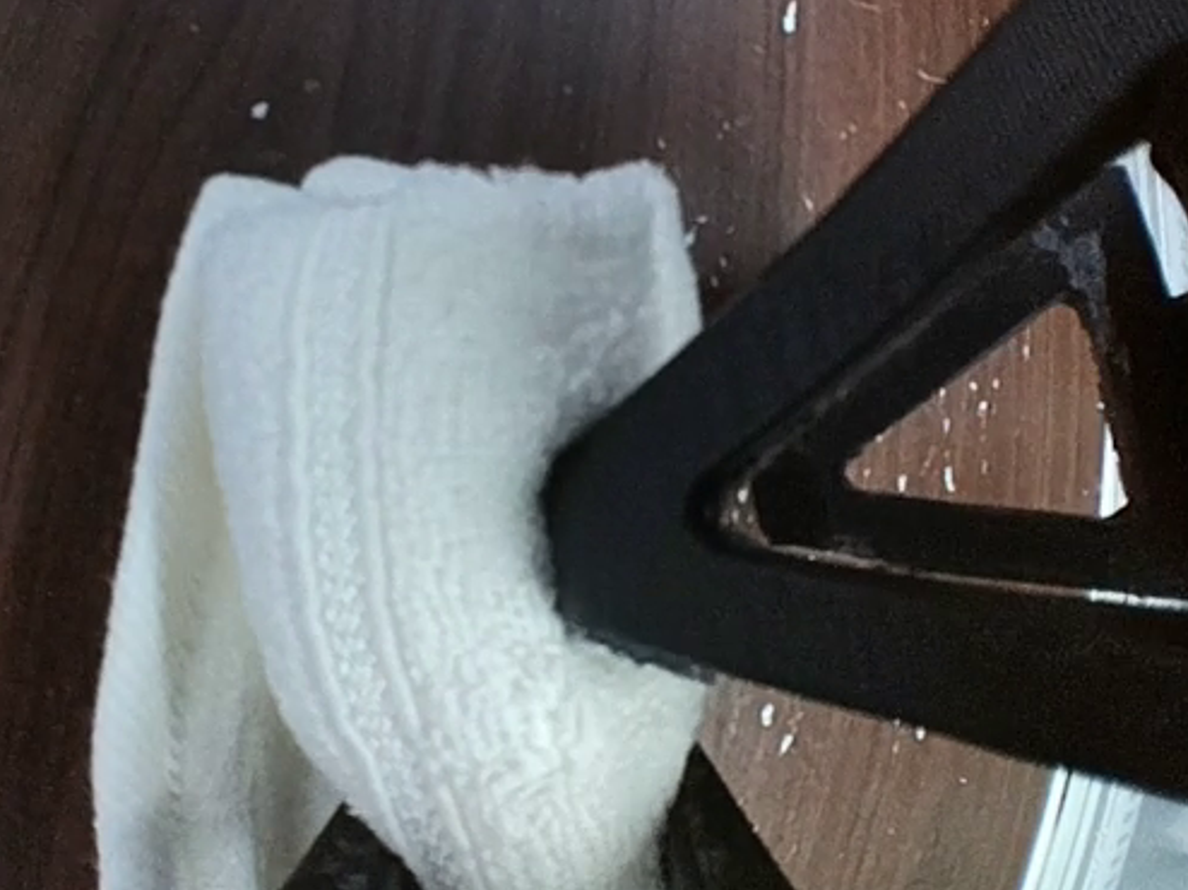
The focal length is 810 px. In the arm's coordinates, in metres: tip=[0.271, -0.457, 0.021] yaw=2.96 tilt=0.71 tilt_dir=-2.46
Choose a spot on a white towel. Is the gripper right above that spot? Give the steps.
White towel: pixel (388, 340)
Where the gripper would land: (477, 728)
Error right in the image ≈ -0.024 m
Error up in the image ≈ 0.053 m
Image right, in the arm's axes = (cos(yaw), sin(yaw)) = (cos(2.96), sin(2.96)) = (-0.984, 0.181)
Image up, in the arm's axes = (-sin(yaw), cos(yaw)) = (-0.181, -0.984)
Move = error right × image right + error up × image up = -0.024 × (-0.984, 0.181) + 0.053 × (-0.181, -0.984) = (0.014, -0.056) m
Goal = tip + move = (0.271, -0.457) + (0.014, -0.056) = (0.285, -0.513) m
Distance to move = √(0.014² + (-0.056)²) = 0.058 m
Lined up (within 0.02 m)? 0.058 ≥ 0.02, so no
